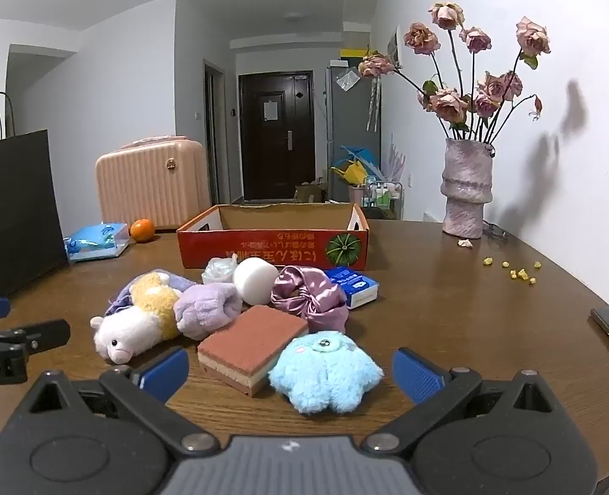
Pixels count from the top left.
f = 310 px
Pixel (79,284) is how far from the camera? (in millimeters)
485 mm.

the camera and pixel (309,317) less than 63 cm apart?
Yes.

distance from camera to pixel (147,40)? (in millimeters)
2383 mm.

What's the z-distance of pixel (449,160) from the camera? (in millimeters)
690 mm.

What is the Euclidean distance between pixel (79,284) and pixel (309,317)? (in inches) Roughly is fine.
18 in.

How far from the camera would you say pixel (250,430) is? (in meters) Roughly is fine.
0.22 m.

